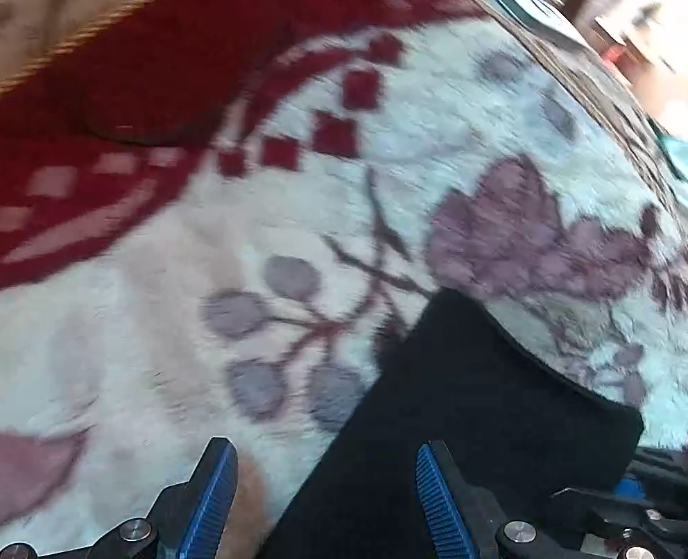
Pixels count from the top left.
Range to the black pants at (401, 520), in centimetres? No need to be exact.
12

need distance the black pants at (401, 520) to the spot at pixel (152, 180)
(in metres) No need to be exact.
0.18

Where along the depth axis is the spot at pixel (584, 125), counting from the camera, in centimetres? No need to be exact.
22

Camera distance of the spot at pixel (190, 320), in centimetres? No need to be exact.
15

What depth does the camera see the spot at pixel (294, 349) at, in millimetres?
158

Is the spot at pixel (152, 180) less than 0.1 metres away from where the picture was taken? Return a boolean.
false

